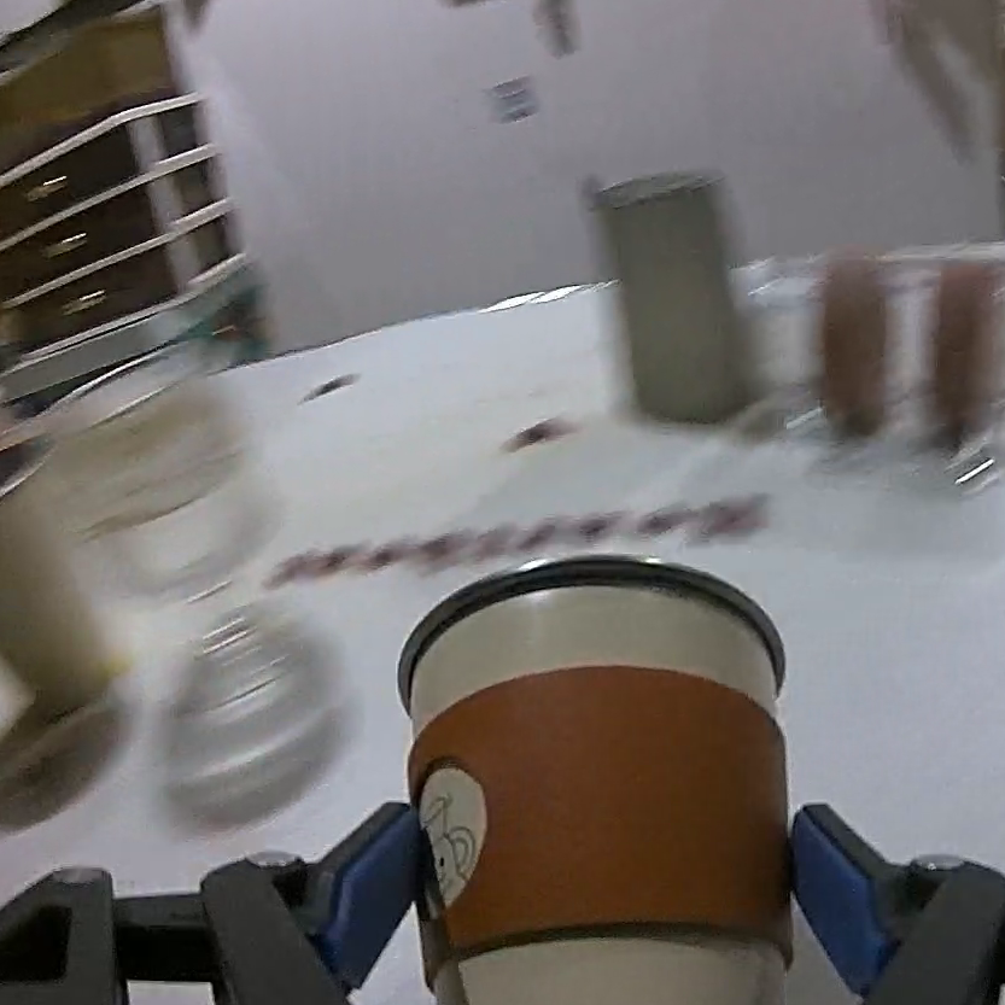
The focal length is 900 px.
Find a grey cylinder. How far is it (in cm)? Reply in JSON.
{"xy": [673, 299], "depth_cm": 40.6}
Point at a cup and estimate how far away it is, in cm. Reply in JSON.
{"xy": [601, 800], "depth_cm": 11.7}
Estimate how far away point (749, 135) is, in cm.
108.3
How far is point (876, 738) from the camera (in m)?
0.245
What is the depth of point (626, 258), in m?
0.402
